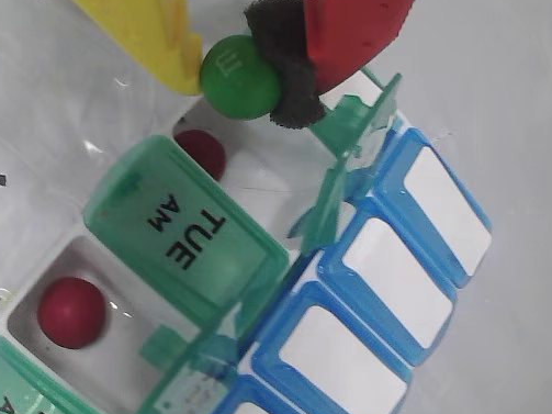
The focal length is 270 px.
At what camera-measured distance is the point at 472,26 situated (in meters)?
0.15

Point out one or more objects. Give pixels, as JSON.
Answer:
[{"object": "TUE lid", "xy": [184, 227]}]

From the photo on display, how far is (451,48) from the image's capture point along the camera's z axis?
0.16 meters

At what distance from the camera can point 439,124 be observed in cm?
15.7

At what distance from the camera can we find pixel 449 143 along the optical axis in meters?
0.15

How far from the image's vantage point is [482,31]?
0.15 m

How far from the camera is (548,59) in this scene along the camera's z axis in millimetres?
141

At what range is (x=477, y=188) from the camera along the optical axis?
0.15m
